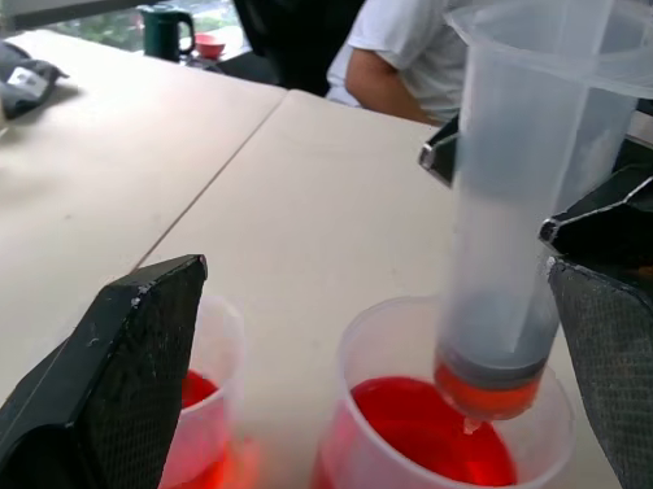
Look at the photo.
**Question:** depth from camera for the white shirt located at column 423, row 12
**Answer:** approx. 34.2 inches

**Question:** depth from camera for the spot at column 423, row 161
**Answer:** approx. 6.7 inches

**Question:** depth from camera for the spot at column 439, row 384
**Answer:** approx. 6.4 inches

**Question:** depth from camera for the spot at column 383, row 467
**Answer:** approx. 6.4 inches

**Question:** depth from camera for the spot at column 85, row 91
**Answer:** approx. 22.4 inches

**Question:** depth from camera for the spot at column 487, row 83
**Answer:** approx. 4.1 inches

